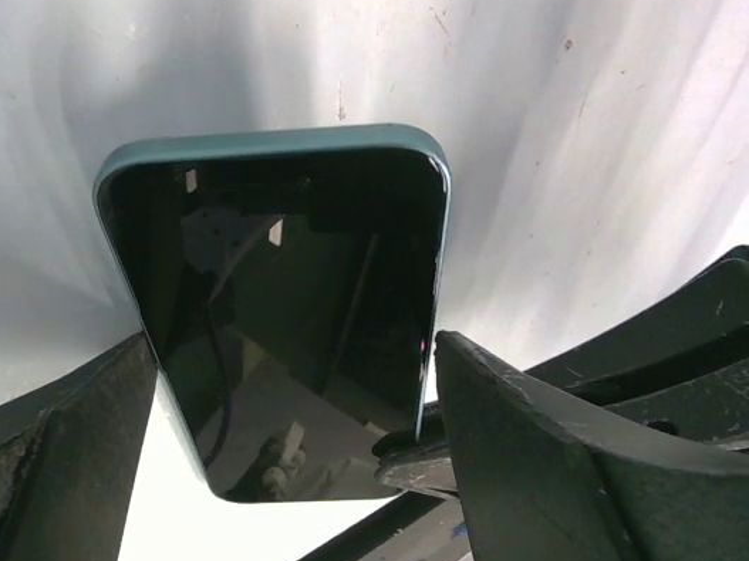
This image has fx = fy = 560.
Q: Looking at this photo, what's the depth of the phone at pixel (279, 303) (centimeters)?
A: 13.4
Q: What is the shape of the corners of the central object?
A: The corners of the central object are rounded.
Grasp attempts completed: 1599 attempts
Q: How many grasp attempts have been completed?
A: A total of 1599 grasp attempts have been completed.
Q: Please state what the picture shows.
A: The picture shows a phone with a dark, reflective screen and a blue-green edge, lying on a scuffed pale surface between the black fingers of a gripper.
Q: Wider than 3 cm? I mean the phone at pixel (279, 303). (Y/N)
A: Y
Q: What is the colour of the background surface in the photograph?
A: The background surface is white, with greyish shading.
